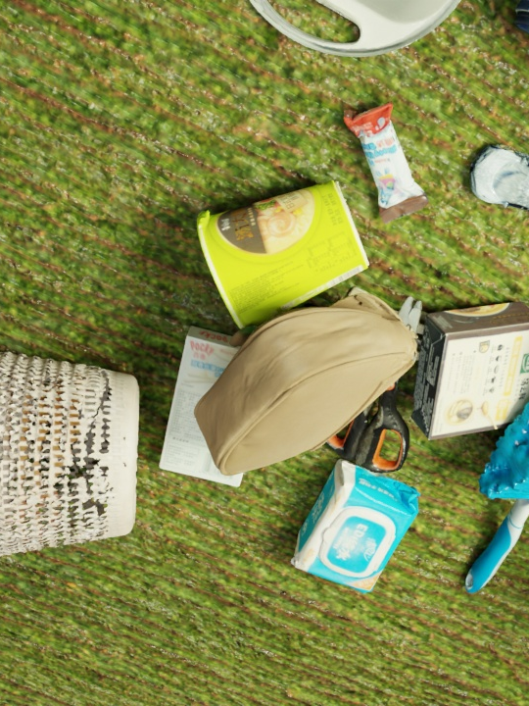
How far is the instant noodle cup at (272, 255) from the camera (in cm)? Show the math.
Edge pixels: (211, 277), (354, 222)
True size ≈ 13.0 cm
Size in pixels = √((354 − 211)² + (277 − 222)²) = 153 px
Focal length ≈ 900 px
Distance from the camera = focal length × true size / size in pixels = 900 × 13.0 / 153 = 76.5 cm
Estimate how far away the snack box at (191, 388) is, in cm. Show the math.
Edge pixels: (226, 335), (198, 478)
True size ≈ 14.3 cm
Size in pixels = √((226 − 198)² + (478 − 335)²) = 146 px
Distance from the camera = focal length × true size / size in pixels = 900 × 14.3 / 146 = 88.2 cm
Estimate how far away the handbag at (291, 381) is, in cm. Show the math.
Edge pixels: (213, 461), (400, 313)
True size ≈ 20.1 cm
Size in pixels = √((400 − 213)² + (461 − 313)²) = 238 px
Distance from the camera = focal length × true size / size in pixels = 900 × 20.1 / 238 = 76.0 cm
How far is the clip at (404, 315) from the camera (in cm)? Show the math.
Edge pixels: (347, 294), (416, 354)
True size ≈ 8.4 cm
Size in pixels = √((416 − 347)² + (354 − 294)²) = 91 px
Distance from the camera = focal length × true size / size in pixels = 900 × 8.4 / 91 = 83.1 cm
